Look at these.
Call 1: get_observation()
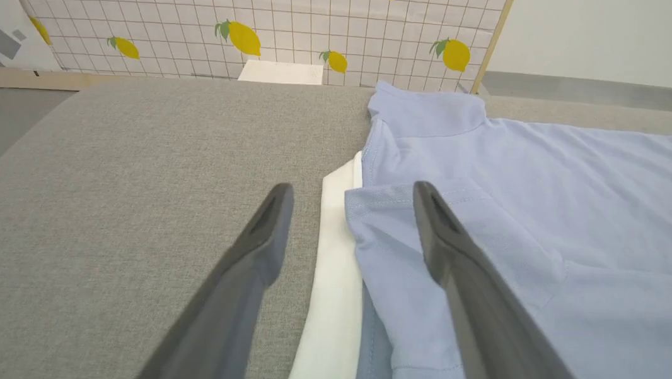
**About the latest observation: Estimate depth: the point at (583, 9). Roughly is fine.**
About 882 millimetres.

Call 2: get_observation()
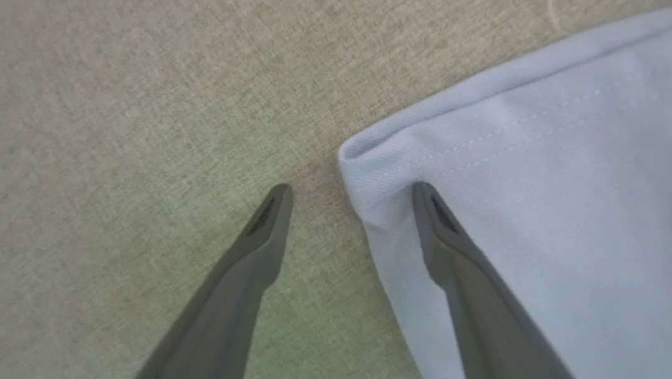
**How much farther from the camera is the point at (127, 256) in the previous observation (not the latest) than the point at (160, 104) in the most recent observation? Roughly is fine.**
120 millimetres.

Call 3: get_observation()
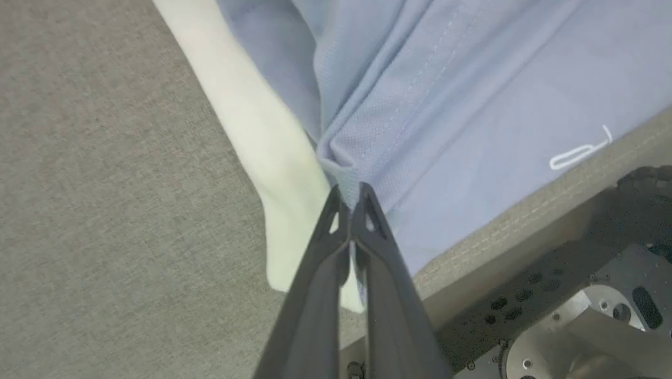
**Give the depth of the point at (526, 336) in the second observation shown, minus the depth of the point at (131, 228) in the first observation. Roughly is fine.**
-177 millimetres.

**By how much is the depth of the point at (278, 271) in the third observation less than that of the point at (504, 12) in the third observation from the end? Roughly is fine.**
607 millimetres.

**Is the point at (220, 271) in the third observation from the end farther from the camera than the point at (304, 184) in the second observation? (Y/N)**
N.

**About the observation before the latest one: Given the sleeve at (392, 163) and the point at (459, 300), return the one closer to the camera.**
The point at (459, 300).

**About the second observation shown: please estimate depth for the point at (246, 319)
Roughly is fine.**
About 74 millimetres.

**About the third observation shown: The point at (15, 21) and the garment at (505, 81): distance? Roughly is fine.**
About 225 millimetres.

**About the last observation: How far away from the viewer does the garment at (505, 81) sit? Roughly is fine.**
About 134 millimetres.

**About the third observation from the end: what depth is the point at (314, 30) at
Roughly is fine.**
About 801 millimetres.

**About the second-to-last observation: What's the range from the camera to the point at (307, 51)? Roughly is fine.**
About 92 millimetres.

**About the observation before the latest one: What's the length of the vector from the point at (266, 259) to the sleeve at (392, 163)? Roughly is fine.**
About 46 millimetres.

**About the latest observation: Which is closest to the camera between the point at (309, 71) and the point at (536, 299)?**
The point at (309, 71).

